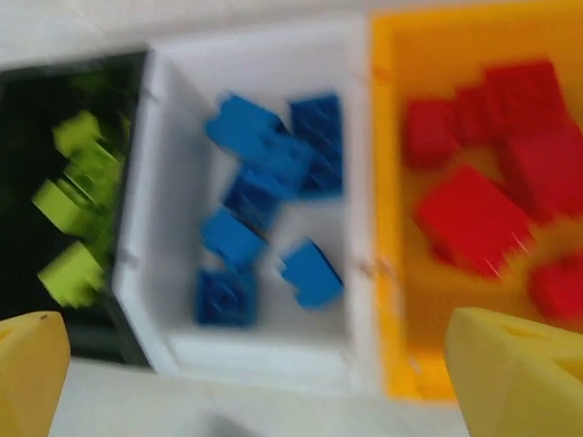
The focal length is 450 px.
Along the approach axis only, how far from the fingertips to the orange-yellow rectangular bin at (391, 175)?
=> 10.4 centimetres
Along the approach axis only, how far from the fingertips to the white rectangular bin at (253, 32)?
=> 18.2 centimetres
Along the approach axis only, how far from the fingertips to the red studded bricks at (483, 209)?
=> 10.3 centimetres
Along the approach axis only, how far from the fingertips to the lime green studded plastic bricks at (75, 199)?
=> 19.4 centimetres
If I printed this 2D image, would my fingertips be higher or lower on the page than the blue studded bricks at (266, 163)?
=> lower
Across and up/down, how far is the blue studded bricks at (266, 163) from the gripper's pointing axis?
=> 0.8 centimetres to the right, then 3.8 centimetres down
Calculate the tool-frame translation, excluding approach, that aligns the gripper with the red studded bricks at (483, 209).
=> 10.4 centimetres to the right, then 3.4 centimetres down
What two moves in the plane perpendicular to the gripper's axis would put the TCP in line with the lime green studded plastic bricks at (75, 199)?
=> 12.0 centimetres to the left, then 8.3 centimetres down
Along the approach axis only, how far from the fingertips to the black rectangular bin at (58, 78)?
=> 21.0 centimetres
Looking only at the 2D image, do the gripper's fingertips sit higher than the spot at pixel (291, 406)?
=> yes
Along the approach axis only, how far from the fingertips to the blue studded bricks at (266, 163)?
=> 15.9 centimetres
